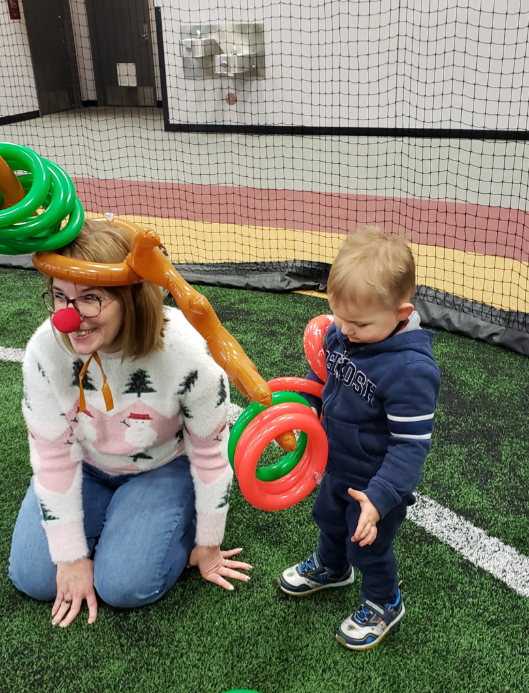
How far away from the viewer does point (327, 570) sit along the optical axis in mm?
2251

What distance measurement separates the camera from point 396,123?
28.2 ft

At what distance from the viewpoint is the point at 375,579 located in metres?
2.04

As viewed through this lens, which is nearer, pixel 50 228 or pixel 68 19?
pixel 50 228

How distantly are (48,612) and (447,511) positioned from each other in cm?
151

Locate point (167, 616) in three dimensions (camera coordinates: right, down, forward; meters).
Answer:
(-0.32, 0.89, 2.20)

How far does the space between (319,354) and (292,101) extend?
26.1 feet

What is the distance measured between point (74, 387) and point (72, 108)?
12.3 meters

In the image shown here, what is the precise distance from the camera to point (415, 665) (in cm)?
202

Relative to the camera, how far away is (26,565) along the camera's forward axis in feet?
7.28

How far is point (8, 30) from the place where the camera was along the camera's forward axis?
10989 millimetres

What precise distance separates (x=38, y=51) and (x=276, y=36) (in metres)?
5.22

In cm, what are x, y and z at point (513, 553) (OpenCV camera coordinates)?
(90, 75, 241)

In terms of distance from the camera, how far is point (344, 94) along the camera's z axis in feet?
28.4

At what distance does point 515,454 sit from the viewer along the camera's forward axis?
294 centimetres

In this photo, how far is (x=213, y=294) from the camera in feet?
15.5

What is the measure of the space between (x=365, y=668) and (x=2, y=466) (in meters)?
1.78

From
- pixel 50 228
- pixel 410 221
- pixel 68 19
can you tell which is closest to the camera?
pixel 50 228

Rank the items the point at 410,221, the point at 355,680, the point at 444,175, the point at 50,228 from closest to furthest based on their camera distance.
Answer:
the point at 50,228 < the point at 355,680 < the point at 410,221 < the point at 444,175

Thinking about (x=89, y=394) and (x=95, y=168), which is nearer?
(x=89, y=394)

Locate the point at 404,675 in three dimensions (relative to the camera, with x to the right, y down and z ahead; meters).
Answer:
(0.42, 0.99, 2.00)

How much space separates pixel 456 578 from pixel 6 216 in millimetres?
1851
